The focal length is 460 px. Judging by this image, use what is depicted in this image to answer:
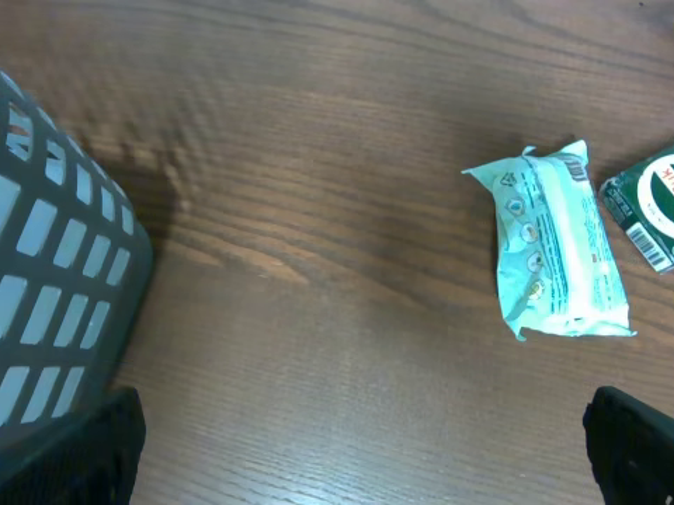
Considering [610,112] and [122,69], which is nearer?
[610,112]

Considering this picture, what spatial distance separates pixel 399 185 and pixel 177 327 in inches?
6.92

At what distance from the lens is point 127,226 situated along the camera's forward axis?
268 mm

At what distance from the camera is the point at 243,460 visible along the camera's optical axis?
0.903 feet

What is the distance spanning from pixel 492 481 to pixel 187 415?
0.611 feet

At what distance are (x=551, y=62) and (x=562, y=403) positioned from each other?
0.778 ft

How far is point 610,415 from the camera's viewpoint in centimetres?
8.0

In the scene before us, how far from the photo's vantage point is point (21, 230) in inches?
7.35

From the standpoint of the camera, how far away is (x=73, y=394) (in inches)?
9.91

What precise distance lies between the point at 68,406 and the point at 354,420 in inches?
6.18

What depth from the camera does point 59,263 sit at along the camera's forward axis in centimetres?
21.3

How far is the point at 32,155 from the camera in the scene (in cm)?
18.9

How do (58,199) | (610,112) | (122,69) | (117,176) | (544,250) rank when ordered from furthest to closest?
1. (122,69)
2. (117,176)
3. (610,112)
4. (544,250)
5. (58,199)

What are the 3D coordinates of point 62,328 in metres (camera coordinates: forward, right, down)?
(0.227, -0.133, 0.037)

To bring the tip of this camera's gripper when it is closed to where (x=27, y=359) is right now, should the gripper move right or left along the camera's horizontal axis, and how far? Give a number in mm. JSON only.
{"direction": "left", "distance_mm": 141}

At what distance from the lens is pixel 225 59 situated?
36.3 cm

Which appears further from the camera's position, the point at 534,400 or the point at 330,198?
the point at 330,198

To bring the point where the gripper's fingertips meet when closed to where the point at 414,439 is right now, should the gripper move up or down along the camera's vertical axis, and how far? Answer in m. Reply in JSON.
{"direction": "down", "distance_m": 0.076}

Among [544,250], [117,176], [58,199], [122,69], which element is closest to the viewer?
[58,199]

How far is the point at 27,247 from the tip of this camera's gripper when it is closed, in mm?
167

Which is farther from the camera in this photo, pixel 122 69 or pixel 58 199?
pixel 122 69

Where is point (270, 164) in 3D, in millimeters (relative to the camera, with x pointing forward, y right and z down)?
(331, -47, -63)

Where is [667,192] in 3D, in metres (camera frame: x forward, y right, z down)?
(0.257, 0.196, -0.035)

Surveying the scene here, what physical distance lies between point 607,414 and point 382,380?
202 millimetres

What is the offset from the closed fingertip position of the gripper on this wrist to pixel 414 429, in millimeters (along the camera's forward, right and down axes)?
(171, 42, 71)

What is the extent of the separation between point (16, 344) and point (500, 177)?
10.07 inches

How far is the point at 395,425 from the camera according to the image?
26.8cm
